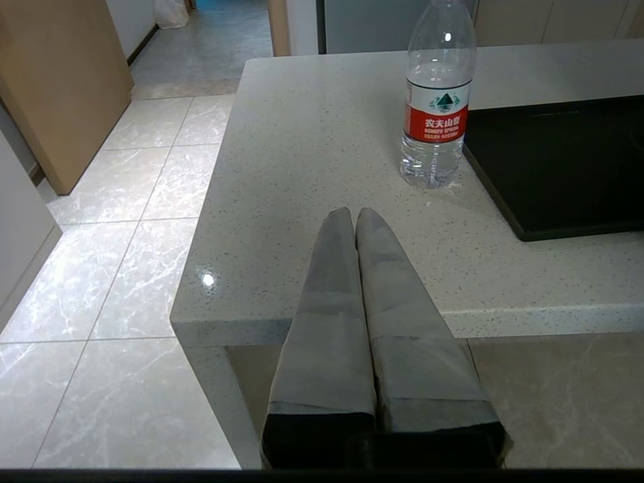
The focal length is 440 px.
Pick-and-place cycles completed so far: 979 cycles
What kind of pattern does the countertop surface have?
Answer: Small scattered speckles
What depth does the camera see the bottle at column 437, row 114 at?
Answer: 43.7 cm
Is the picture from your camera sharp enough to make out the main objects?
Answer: Yes, the main objects are clear enough to make out, though the image is a little soft.
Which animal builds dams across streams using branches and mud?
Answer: Beavers build dams across streams using branches and mud.
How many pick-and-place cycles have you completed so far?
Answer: I have completed 979 pick-and-place cycles so far.
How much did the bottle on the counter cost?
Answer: Can't tell from the photo
